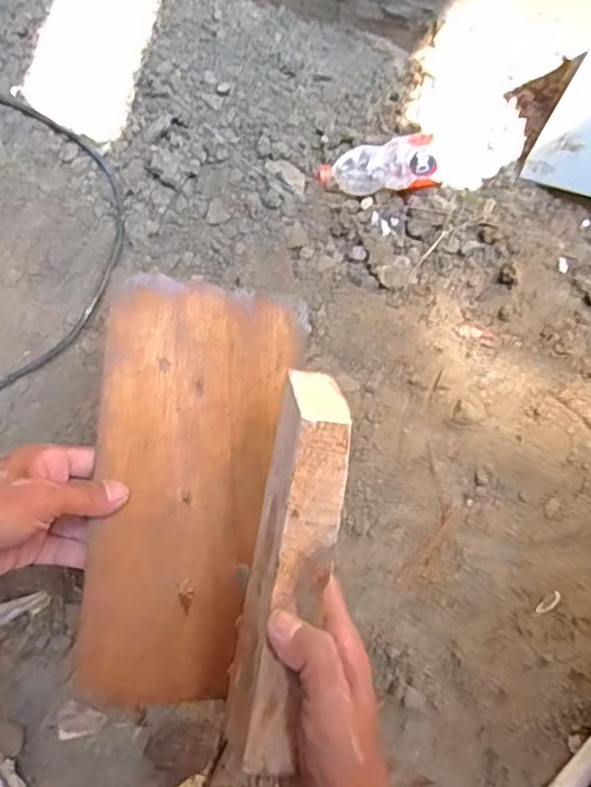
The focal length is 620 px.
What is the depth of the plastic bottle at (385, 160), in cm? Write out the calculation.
Edges: (318, 180), (437, 157)
True size ≈ 12.9 cm
Size in pixels = √((437 - 318)² + (180 - 157)²) = 121 px
Depth = focal length × true size / size in pixels = 620 × 12.9 / 121 = 66.1 cm
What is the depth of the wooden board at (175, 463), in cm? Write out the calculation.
Edges: (207, 282), (164, 703)
True size ≈ 30.9 cm
Size in pixels = √((207 - 164)² + (703 - 282)²) = 423 px
Depth = focal length × true size / size in pixels = 620 × 30.9 / 423 = 45.3 cm
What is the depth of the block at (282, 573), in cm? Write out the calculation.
Edges: (326, 375), (253, 776)
True size ≈ 24.2 cm
Size in pixels = √((326 - 253)² + (776 - 375)²) = 408 px
Depth = focal length × true size / size in pixels = 620 × 24.2 / 408 = 36.8 cm
